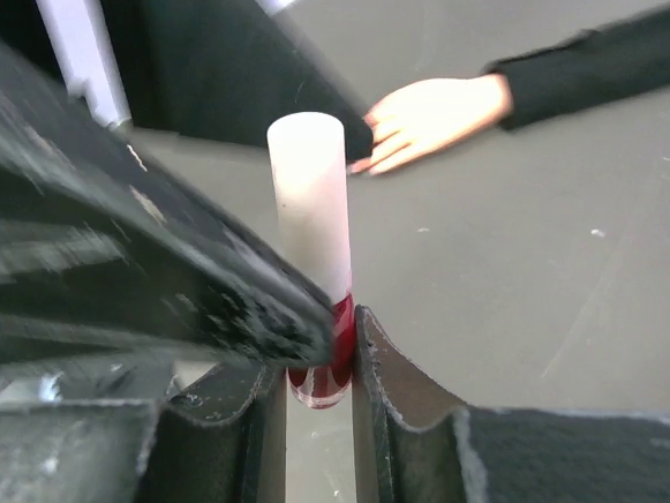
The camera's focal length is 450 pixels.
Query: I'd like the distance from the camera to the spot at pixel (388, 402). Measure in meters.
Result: 0.08 m
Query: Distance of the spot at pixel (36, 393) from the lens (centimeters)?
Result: 47 cm
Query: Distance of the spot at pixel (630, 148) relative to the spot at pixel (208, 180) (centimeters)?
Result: 46 cm
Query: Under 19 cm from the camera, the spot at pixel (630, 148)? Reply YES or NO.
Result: NO
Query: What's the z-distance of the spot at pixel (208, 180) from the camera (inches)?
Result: 22 in
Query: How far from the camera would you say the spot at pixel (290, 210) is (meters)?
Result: 0.09 m
